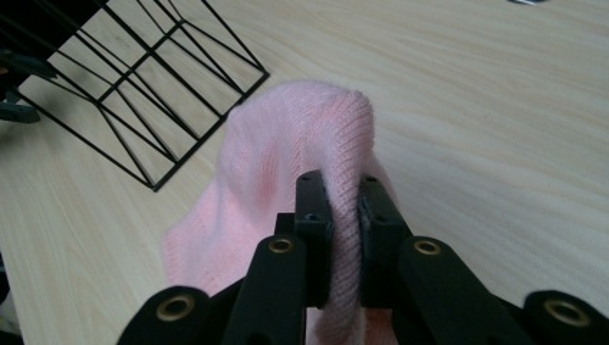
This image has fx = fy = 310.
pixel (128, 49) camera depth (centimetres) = 42.3
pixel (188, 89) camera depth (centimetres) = 34.3
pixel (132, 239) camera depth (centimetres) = 28.6
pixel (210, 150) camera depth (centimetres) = 29.9
